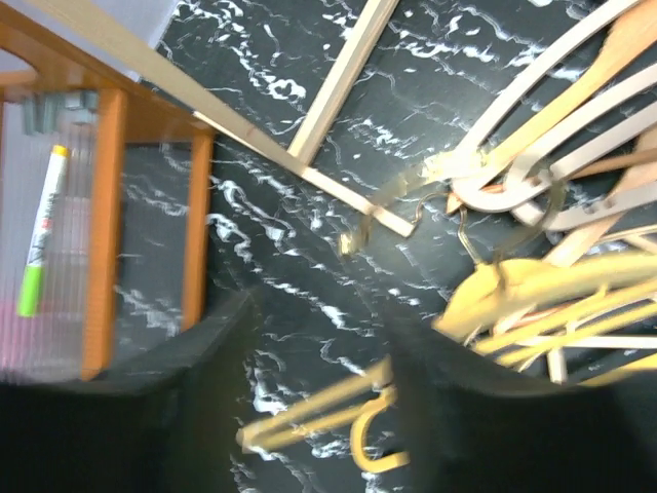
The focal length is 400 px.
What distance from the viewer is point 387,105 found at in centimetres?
41.8

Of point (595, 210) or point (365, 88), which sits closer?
point (595, 210)

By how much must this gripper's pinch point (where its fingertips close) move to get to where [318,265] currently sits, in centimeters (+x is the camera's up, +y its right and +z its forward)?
(0.1, -0.1, 28.5)

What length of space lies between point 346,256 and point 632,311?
0.265 metres

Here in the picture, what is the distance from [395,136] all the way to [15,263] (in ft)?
1.203

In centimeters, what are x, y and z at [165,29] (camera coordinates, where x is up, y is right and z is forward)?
(26.8, -18.9, 48.6)

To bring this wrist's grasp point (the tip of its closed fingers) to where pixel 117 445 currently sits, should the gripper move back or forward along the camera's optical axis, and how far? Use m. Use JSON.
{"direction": "back", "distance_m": 0.108}

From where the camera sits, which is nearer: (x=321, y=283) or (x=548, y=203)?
(x=548, y=203)

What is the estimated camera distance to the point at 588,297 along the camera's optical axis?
34.4 cm

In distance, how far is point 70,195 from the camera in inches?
12.80

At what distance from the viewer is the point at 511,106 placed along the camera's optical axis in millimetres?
369

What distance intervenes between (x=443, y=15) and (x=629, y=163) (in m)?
0.224

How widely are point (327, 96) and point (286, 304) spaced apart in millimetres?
220

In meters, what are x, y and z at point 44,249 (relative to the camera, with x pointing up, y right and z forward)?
(0.000, -0.226, 0.325)

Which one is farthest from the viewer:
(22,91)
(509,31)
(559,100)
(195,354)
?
(509,31)

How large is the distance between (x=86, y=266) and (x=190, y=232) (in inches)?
5.40

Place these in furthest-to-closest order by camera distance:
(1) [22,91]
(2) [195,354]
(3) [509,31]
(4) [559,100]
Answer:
(3) [509,31], (4) [559,100], (1) [22,91], (2) [195,354]

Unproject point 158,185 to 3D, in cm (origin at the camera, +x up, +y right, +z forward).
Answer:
(7.7, -19.5, 48.2)

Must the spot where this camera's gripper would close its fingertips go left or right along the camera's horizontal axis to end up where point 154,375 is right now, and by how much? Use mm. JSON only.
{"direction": "left", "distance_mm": 28}

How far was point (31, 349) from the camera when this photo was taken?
0.335 m

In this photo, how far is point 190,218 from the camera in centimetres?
44.7

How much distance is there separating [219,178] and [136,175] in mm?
111

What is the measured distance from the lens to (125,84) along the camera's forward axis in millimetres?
312

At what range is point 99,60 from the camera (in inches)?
11.31

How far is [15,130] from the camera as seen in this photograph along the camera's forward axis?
0.336 m

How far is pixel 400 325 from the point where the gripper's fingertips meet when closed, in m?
0.049

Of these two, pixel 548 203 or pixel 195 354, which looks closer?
pixel 195 354
